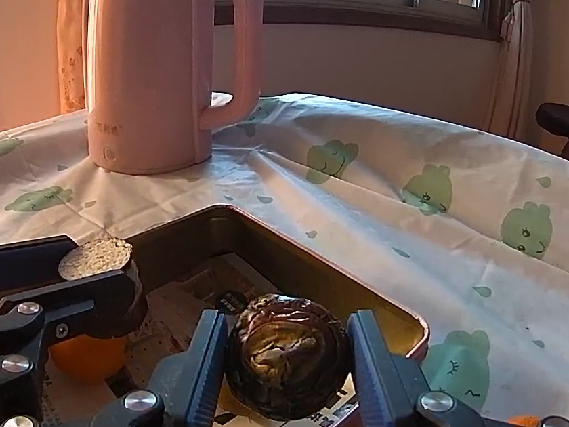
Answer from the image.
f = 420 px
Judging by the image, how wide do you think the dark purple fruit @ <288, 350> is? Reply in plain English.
Looks like 1.3 in.
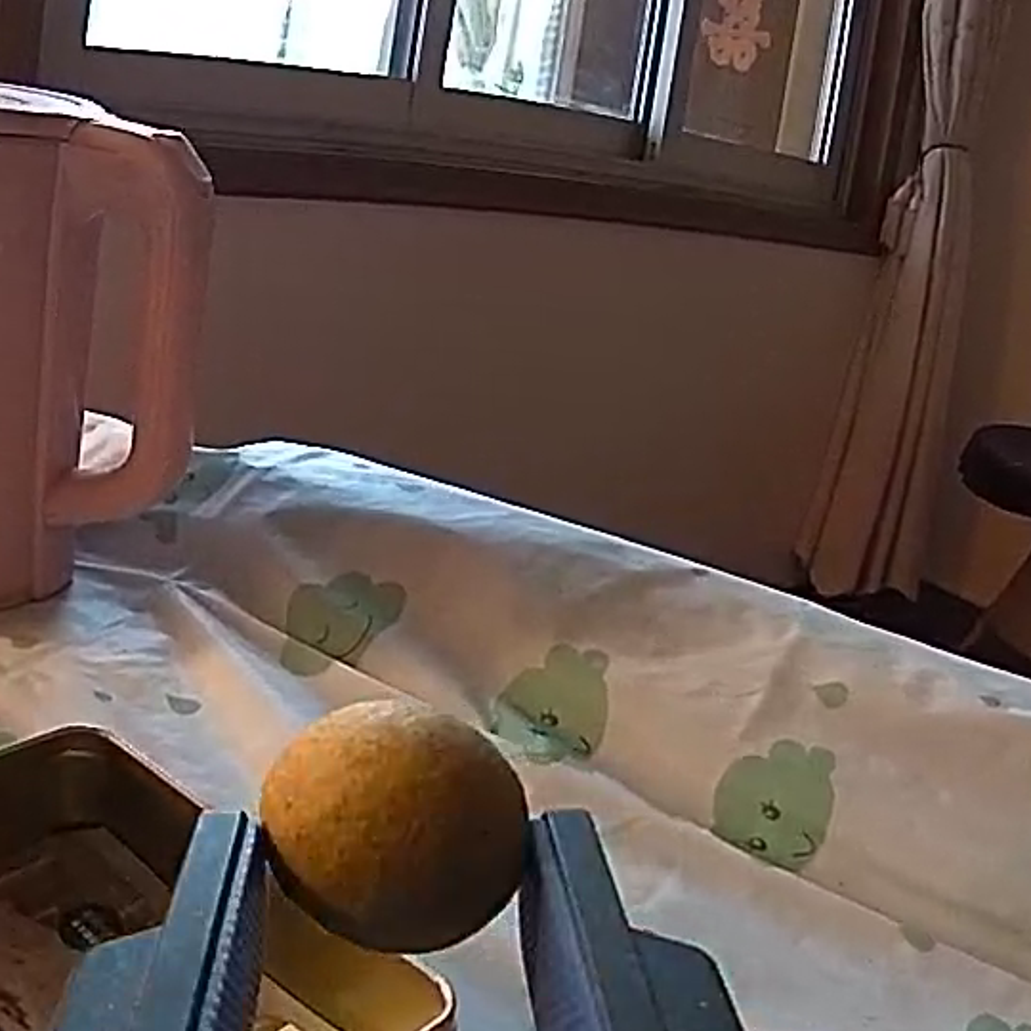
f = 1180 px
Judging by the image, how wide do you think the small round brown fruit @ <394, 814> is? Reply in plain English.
Looks like 1.0 in.
